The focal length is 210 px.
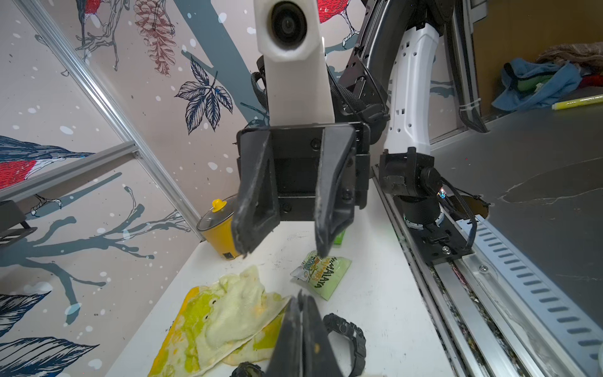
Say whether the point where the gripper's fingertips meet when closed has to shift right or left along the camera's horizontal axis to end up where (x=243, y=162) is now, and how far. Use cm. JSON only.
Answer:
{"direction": "left", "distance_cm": 3.2}

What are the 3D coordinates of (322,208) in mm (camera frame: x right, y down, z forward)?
(9, 10, 89)

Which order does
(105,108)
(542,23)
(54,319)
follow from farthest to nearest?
(105,108), (542,23), (54,319)

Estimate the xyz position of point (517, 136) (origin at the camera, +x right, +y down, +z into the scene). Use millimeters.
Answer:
(515, -106, 500)

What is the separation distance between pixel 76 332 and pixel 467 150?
104.9cm

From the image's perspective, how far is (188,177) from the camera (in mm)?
810

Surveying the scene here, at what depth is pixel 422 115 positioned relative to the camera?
35.0 centimetres

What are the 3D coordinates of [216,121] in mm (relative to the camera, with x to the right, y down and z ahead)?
(-270, -190, 680)

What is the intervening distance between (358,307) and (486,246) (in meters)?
0.219

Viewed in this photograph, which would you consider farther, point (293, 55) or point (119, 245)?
point (119, 245)

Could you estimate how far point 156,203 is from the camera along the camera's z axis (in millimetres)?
789

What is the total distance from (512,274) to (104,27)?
1.048 meters

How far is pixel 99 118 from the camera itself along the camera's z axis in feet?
2.309

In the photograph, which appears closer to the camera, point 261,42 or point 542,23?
point 261,42

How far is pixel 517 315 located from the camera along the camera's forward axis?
250 millimetres

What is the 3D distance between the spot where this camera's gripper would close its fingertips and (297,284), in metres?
0.383

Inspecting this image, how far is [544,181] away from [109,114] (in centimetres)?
115.5

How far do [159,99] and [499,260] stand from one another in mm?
902

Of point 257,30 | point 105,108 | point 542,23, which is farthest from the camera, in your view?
point 105,108

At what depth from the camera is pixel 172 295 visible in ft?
2.094

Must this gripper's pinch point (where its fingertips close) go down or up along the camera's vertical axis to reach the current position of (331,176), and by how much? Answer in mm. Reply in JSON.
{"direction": "up", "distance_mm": 54}

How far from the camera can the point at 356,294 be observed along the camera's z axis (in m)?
0.368

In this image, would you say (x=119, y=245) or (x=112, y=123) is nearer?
(x=119, y=245)

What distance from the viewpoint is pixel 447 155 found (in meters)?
0.567

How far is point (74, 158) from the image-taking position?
1.996 ft

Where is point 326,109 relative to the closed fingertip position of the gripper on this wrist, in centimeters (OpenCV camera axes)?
(1.8, -10.0, 5.4)

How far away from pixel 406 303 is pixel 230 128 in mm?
630
